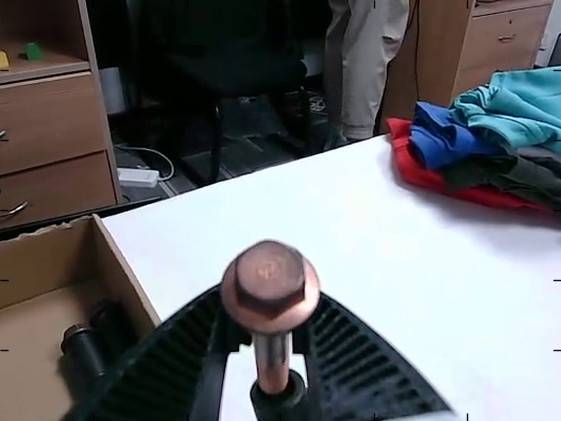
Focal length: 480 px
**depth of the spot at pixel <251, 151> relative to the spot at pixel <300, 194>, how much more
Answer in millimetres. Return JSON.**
{"estimate_mm": 1659}

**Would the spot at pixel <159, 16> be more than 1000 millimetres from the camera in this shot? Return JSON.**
{"estimate": true}

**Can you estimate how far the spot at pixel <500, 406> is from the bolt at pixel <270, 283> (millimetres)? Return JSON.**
{"estimate_mm": 230}

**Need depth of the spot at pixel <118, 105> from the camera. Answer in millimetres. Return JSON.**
{"estimate_mm": 2098}

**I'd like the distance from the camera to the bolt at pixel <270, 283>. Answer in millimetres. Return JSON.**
{"estimate_mm": 109}

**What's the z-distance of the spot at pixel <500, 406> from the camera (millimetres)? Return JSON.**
{"estimate_mm": 274}

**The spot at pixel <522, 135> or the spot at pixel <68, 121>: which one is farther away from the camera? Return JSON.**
{"estimate": "spot at pixel <68, 121>"}

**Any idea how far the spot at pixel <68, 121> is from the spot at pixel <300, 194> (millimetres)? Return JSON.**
{"estimate_mm": 827}

